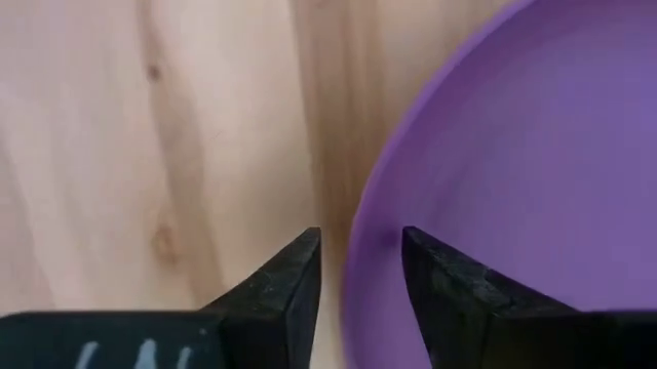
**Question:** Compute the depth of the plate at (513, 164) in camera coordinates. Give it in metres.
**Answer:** 0.121m

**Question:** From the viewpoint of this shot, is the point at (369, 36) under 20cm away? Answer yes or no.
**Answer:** Yes

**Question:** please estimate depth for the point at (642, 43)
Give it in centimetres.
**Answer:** 11.4cm

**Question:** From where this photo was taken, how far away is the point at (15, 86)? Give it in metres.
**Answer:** 0.101m

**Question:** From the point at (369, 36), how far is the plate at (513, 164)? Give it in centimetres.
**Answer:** 7.0cm

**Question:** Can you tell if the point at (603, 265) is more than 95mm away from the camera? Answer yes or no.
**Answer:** Yes

